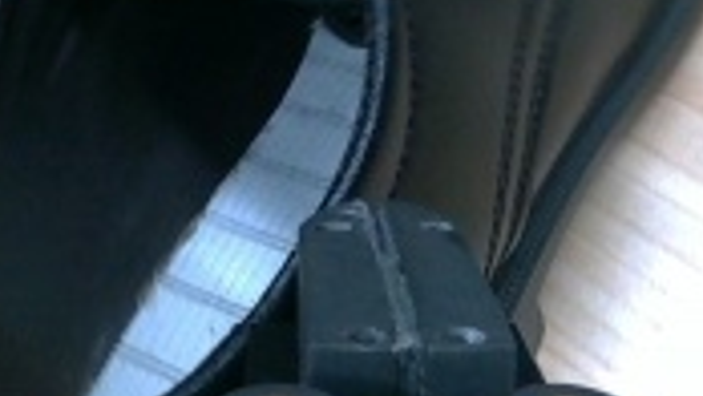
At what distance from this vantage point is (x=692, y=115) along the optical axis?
0.609ft

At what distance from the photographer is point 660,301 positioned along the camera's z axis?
0.552 ft

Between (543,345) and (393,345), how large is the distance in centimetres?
9.9

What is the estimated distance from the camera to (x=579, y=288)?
17.4cm

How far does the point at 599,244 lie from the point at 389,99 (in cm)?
7.8

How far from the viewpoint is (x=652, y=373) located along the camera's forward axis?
162mm

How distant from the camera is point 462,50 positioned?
135 millimetres

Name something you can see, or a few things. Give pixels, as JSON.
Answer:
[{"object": "grey insole", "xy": [228, 256]}]

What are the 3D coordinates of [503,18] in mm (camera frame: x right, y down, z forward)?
(24, -29, 145)

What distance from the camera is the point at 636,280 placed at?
0.172 meters

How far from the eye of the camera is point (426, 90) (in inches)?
4.96

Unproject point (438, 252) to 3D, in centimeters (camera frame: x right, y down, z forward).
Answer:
(0.9, 0.6, 9.7)

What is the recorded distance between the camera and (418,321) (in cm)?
8.3
